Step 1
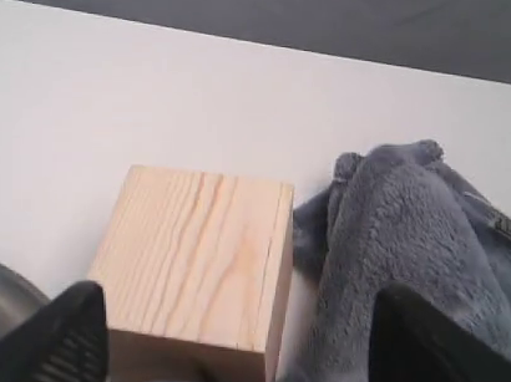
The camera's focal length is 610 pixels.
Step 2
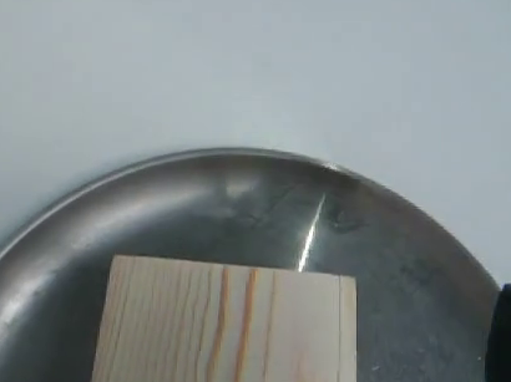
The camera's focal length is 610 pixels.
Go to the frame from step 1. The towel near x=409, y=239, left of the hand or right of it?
Right
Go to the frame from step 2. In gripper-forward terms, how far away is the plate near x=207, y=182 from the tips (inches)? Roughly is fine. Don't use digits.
Seven inches
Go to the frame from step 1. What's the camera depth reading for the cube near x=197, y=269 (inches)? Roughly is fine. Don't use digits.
Ten inches
